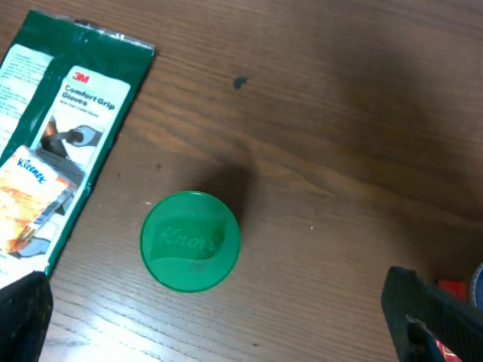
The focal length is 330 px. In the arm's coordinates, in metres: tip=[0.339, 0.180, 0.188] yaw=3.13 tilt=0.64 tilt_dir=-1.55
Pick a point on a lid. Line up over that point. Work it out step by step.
Lid: at (190, 234)
Where the gripper would land: (216, 272)
Offset right in the image ≈ -0.016 m
Offset up in the image ≈ 0.024 m
Image right, in the arm's axes = (cos(yaw), sin(yaw)) = (cos(3.13), sin(3.13)) = (-1.000, 0.012)
Image up, in the arm's axes = (-sin(yaw), cos(yaw)) = (-0.012, -1.000)
Move = offset right · image right + offset up · image up = -0.016 · (-1.000, 0.012) + 0.024 · (-0.012, -1.000) = (0.016, -0.024) m
Target = tip + move = (0.339, 0.180) + (0.016, -0.024) = (0.355, 0.156) m
Distance to move = √(0.016² + (-0.024)²) = 0.029 m
Lined up already (within 0.02 m)? 0.029 ≥ 0.02, so no
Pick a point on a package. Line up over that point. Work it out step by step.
Package: at (67, 78)
Where the gripper would land: (216, 272)
Offset right in the image ≈ -0.142 m
Offset up in the image ≈ 0.169 m
Image right, in the arm's axes = (cos(yaw), sin(yaw)) = (cos(3.13), sin(3.13)) = (-1.000, 0.012)
Image up, in the arm's axes = (-sin(yaw), cos(yaw)) = (-0.012, -1.000)
Move = offset right · image right + offset up · image up = -0.142 · (-1.000, 0.012) + 0.169 · (-0.012, -1.000) = (0.140, -0.171) m
Target = tip + move = (0.339, 0.180) + (0.140, -0.171) = (0.479, 0.009) m
Distance to move = √(0.140² + (-0.171)²) = 0.221 m
Lined up already (within 0.02 m)? 0.221 ≥ 0.02, so no
